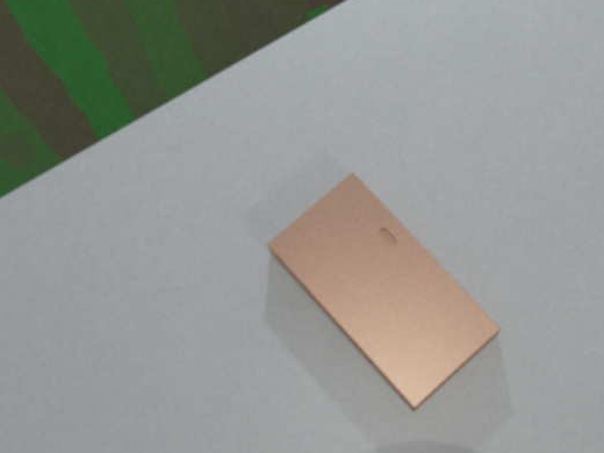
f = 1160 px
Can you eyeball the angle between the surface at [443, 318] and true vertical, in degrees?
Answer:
Approx. 90°.
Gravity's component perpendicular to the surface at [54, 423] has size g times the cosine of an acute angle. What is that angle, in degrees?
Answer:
Approx. 0°.
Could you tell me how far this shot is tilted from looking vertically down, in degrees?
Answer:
Approx. 17°.
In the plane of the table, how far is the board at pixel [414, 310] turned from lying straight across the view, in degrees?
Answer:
Approx. 49°.
